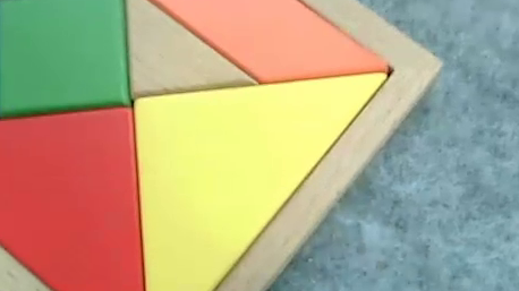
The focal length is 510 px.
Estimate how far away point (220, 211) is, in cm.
13.0
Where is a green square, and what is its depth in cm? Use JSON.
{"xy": [62, 42], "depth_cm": 13.7}
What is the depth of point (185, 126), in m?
0.134
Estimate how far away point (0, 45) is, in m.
0.138
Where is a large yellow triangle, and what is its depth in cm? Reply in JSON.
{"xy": [224, 154], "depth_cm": 13.3}
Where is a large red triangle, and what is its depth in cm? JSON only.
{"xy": [48, 182], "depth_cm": 13.2}
